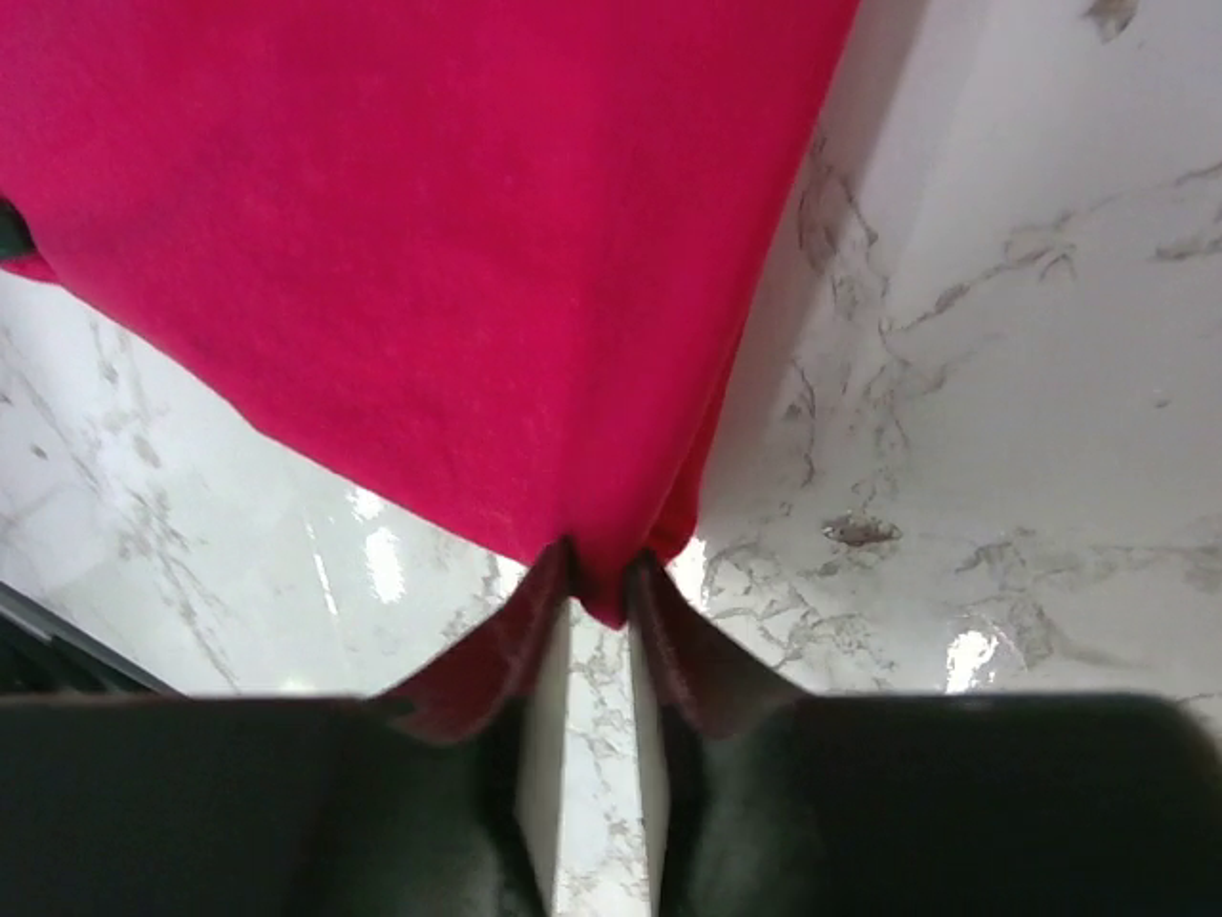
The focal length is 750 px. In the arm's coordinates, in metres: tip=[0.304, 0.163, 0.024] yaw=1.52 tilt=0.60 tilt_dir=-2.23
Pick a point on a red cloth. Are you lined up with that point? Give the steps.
Red cloth: at (455, 237)
Going straight down, the gripper lands at: (597, 564)
Gap right in the picture ≈ -0.033 m
Gap up in the picture ≈ 0.059 m
Picture right, in the arm's axes = (cos(yaw), sin(yaw)) = (cos(1.52), sin(1.52)) = (0.051, 0.999)
Picture up, in the arm's axes = (-sin(yaw), cos(yaw)) = (-0.999, 0.051)
Move = gap right × picture right + gap up × picture up = -0.033 × (0.051, 0.999) + 0.059 × (-0.999, 0.051) = (-0.061, -0.030) m
Target = tip + move = (0.304, 0.163) + (-0.061, -0.030) = (0.243, 0.133) m
Distance to move = √((-0.061)² + (-0.030)²) = 0.068 m
Lined up (within 0.02 m)? 0.068 ≥ 0.02, so no
